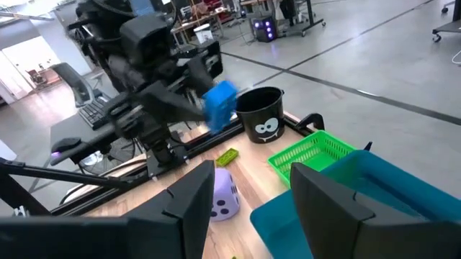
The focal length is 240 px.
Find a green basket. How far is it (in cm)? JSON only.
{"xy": [320, 150], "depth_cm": 55.5}
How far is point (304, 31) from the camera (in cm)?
464.2
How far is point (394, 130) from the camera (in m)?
1.777
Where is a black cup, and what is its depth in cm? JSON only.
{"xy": [263, 134], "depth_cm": 64.4}
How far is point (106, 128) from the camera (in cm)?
99.4
